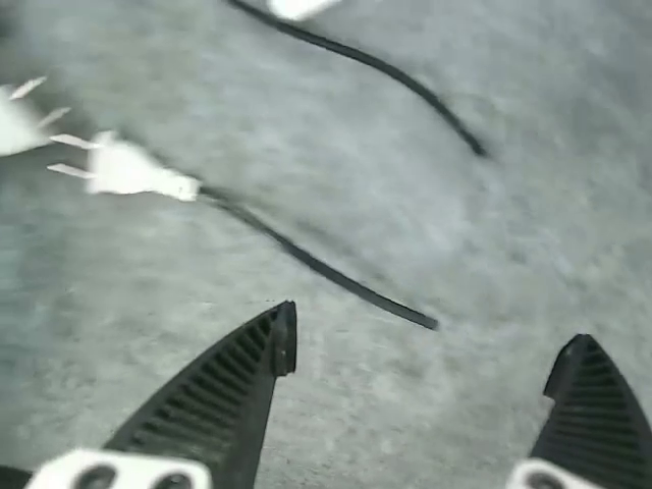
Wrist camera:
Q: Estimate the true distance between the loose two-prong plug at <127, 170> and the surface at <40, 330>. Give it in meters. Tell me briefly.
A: Going straight from the loose two-prong plug at <127, 170> to the surface at <40, 330> covers 0.103 meters.
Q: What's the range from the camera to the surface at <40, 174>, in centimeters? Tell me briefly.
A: From the lens, the surface at <40, 174> is about 19.2 centimeters away.
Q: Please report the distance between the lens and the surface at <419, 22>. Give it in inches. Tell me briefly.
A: From the lens, the surface at <419, 22> is about 6.5 inches away.
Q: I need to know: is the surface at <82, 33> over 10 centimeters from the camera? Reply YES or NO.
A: YES
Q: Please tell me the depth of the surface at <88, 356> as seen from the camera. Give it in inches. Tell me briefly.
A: In this image, the depth of the surface at <88, 356> is roughly 9.1 inches.
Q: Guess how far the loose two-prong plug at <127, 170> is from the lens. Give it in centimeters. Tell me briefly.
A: The distance between the lens and the loose two-prong plug at <127, 170> is 18.3 centimeters.
